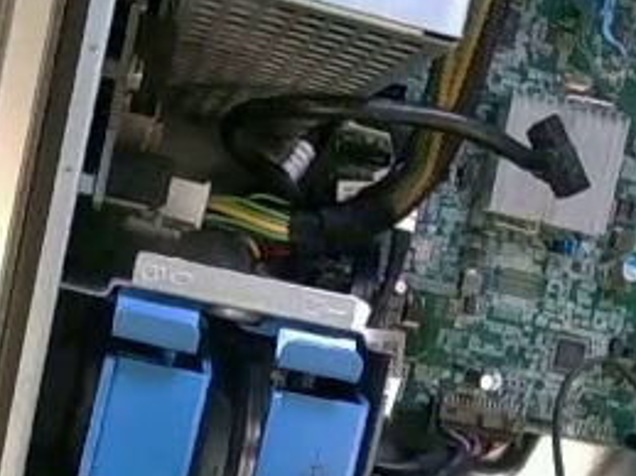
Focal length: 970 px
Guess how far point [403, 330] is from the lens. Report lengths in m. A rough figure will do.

~0.34m

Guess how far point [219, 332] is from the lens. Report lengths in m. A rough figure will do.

~0.20m

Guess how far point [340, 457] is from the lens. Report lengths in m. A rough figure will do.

~0.19m

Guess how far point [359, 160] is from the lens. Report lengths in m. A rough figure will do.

~0.33m

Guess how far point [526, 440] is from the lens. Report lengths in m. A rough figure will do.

~0.36m

